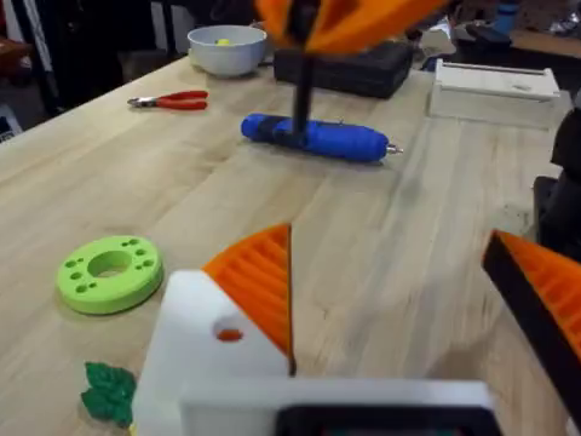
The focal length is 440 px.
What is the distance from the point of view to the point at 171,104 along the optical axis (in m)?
0.736

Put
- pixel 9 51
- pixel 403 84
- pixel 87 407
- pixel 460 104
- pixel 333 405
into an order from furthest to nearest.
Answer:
pixel 9 51, pixel 403 84, pixel 460 104, pixel 87 407, pixel 333 405

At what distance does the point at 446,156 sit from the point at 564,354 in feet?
1.596

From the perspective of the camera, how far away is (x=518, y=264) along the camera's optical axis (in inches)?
6.91

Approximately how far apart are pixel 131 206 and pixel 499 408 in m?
0.408

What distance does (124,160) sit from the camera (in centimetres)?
59.0

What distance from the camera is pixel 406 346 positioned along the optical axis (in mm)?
352

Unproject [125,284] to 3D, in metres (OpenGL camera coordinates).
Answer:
(-0.141, -0.056, -0.373)

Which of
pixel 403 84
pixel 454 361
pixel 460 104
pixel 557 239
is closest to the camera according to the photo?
pixel 454 361

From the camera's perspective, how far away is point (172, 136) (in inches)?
25.66

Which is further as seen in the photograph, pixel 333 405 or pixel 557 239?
pixel 557 239

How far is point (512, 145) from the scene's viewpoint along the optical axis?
0.646 metres

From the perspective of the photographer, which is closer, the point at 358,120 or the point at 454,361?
the point at 454,361

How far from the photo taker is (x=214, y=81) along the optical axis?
84.8 centimetres

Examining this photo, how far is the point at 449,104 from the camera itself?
71.7cm

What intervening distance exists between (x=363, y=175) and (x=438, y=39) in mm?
1027

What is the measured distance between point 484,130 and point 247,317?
0.655 m

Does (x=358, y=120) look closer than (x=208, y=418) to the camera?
No

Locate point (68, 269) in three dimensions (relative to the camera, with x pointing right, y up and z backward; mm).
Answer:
(-196, -45, -386)

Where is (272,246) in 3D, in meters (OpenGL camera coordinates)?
(-0.007, -0.011, -0.174)

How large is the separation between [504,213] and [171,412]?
480 millimetres

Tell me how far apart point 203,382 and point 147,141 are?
581mm

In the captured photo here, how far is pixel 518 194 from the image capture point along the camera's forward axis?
54.2 centimetres
